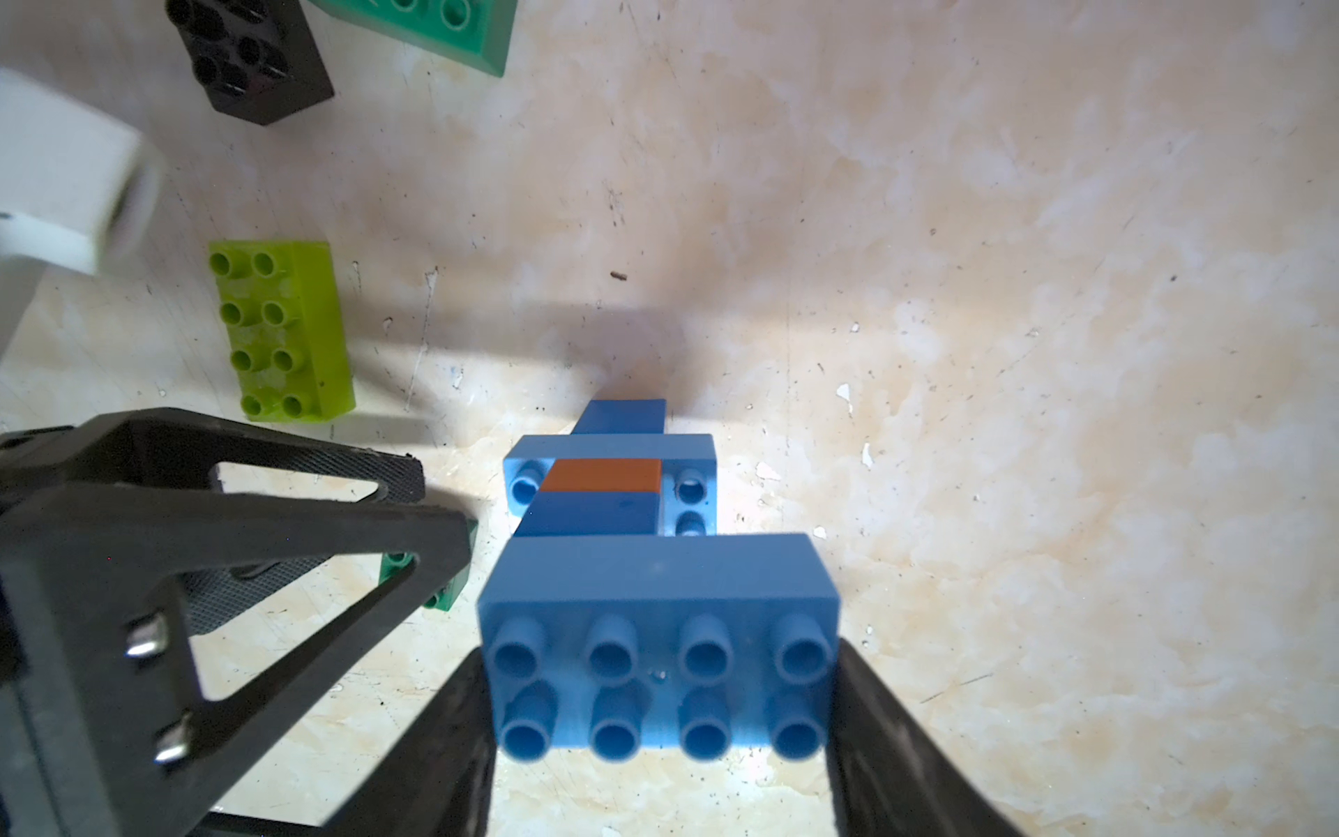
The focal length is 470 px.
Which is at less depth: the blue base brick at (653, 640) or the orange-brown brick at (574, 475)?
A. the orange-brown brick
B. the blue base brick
B. the blue base brick
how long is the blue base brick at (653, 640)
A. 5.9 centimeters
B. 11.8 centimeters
A. 5.9 centimeters
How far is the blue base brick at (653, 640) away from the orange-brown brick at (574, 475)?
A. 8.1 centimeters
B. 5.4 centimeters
B. 5.4 centimeters
